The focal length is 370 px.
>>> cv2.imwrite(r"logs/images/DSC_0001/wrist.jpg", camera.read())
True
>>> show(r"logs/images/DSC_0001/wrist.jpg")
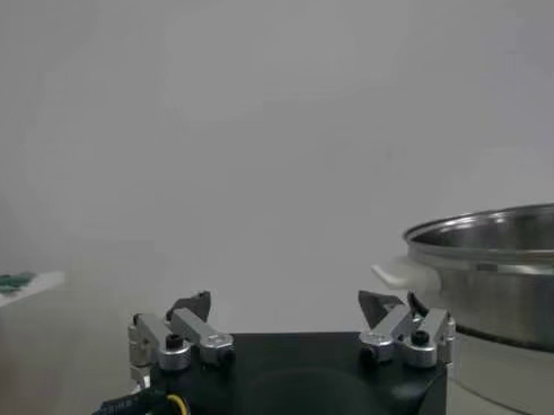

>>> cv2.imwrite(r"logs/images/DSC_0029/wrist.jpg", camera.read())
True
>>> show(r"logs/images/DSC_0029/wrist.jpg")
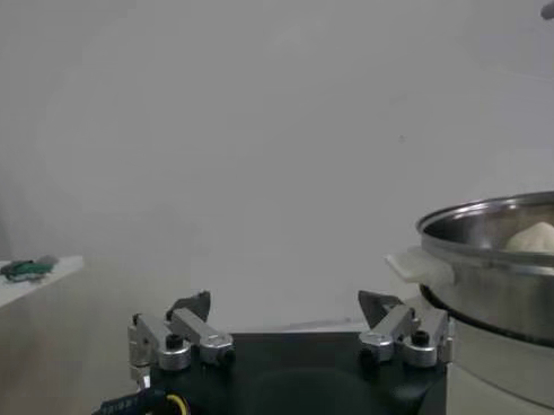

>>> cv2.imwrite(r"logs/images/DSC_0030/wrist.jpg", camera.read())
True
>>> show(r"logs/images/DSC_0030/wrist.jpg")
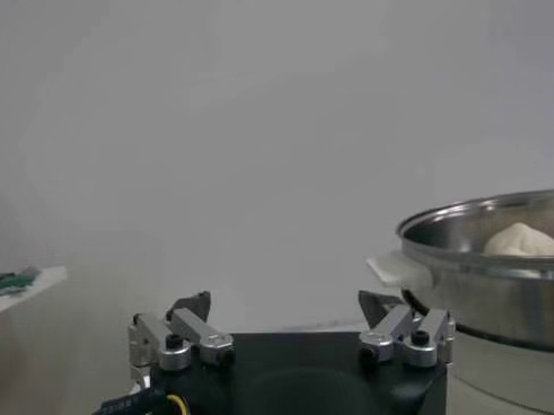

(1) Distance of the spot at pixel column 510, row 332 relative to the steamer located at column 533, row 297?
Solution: 3.7 cm.
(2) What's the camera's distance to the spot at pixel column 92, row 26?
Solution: 66.6 cm.
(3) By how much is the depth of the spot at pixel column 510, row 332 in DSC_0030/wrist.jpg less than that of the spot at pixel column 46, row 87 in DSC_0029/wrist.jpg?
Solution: 41.3 cm.
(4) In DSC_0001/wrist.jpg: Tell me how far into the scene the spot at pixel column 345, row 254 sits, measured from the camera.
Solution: 67.3 cm.
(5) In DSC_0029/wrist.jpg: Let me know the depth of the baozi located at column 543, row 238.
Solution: 41.3 cm.
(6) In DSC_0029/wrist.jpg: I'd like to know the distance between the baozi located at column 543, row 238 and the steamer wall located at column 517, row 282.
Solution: 16.8 cm.
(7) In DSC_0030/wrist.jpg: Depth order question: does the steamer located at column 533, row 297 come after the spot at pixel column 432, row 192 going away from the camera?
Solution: Nope.
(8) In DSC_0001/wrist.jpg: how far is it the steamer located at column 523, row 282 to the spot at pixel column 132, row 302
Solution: 64.8 cm.
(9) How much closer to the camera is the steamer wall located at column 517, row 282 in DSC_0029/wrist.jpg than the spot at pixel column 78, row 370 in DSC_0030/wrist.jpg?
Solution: 47.1 cm.
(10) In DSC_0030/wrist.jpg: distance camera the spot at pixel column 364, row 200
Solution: 67.5 cm.
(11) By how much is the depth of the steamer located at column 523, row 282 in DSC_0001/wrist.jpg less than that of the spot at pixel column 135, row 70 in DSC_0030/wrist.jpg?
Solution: 40.4 cm.
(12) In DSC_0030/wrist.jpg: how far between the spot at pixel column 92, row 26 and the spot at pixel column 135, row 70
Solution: 11.0 cm.
